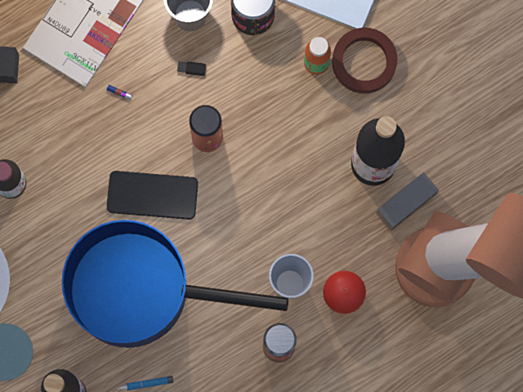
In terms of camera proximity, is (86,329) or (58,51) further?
(58,51)

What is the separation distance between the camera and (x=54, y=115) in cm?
304.2

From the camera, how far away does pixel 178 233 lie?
9.867 ft

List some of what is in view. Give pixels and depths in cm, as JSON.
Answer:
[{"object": "bottle", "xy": [317, 55], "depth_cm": 295.8}, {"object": "phone", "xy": [152, 194], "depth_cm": 301.1}]

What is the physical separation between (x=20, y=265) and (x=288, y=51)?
580mm

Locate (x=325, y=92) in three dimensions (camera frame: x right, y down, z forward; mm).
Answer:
(109, -176, 3051)

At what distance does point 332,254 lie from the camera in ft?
9.85

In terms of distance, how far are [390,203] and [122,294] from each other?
0.47m

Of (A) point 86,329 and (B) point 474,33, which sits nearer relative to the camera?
(A) point 86,329

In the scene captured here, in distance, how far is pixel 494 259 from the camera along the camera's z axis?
243.0 centimetres

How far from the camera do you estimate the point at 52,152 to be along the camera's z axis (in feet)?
9.94

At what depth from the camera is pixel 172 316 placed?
9.774 ft

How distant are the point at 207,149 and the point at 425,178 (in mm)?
367

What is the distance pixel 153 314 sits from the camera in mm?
2979

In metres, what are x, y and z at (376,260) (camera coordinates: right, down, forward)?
(0.192, 0.109, 3.001)

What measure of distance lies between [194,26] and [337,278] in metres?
0.49

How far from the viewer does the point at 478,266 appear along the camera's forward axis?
8.105 feet

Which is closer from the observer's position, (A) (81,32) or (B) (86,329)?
(B) (86,329)
